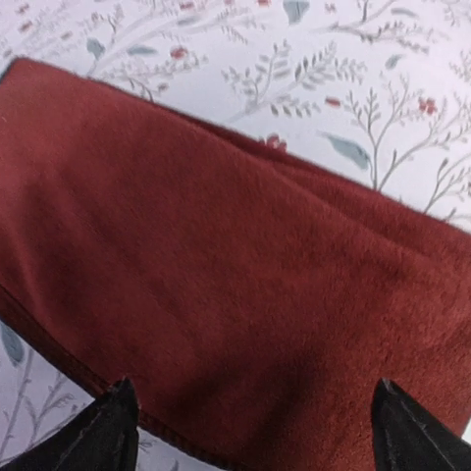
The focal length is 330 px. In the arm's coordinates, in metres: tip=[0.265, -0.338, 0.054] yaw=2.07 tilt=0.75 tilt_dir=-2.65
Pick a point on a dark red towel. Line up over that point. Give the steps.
Dark red towel: at (159, 249)
Going straight down, the gripper lands at: (254, 383)
Offset right in the image ≈ -0.042 m
Offset up in the image ≈ 0.057 m
Image right, in the arm's axes = (cos(yaw), sin(yaw)) = (cos(2.07), sin(2.07)) = (-0.479, 0.878)
Image up, in the arm's axes = (-sin(yaw), cos(yaw)) = (-0.878, -0.479)
Move = offset right × image right + offset up × image up = -0.042 × (-0.479, 0.878) + 0.057 × (-0.878, -0.479) = (-0.030, -0.064) m
Goal = tip + move = (0.265, -0.338) + (-0.030, -0.064) = (0.235, -0.402) m
Length of the move = √((-0.030)² + (-0.064)²) = 0.071 m
Already lined up (within 0.02 m)? 0.071 ≥ 0.02, so no
